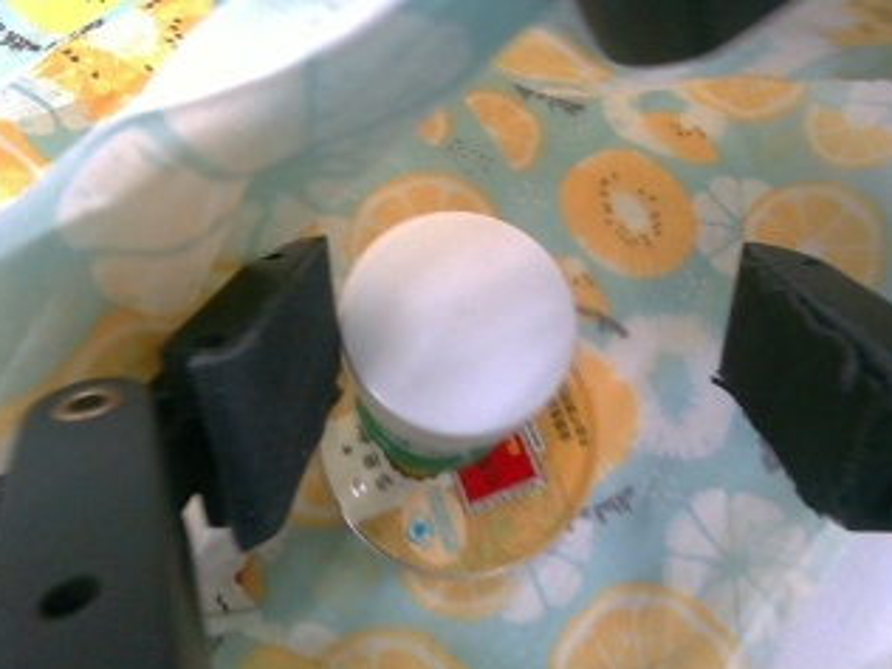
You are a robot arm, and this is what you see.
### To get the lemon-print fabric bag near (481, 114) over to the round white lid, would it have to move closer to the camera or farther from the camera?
closer

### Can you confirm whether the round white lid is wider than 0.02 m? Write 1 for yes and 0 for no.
1

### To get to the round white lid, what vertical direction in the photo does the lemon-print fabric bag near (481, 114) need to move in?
down

